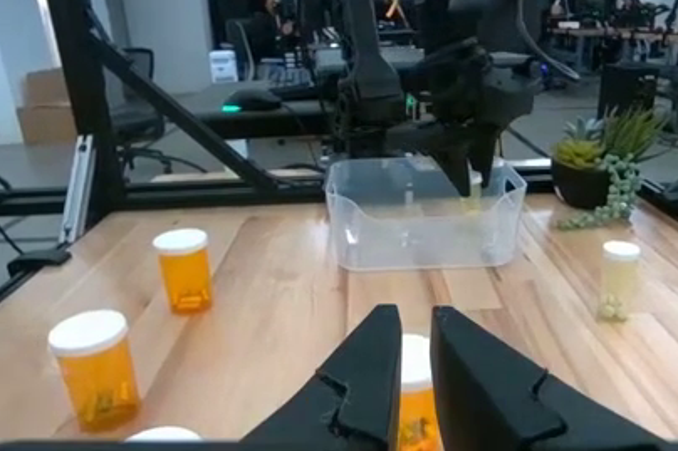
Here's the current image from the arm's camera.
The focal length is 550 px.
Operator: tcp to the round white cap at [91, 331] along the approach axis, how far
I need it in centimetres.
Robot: 19.6 centimetres
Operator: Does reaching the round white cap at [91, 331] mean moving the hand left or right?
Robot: left
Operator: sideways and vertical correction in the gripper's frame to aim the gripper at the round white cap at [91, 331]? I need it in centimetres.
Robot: left by 18.1 centimetres and down by 11.7 centimetres
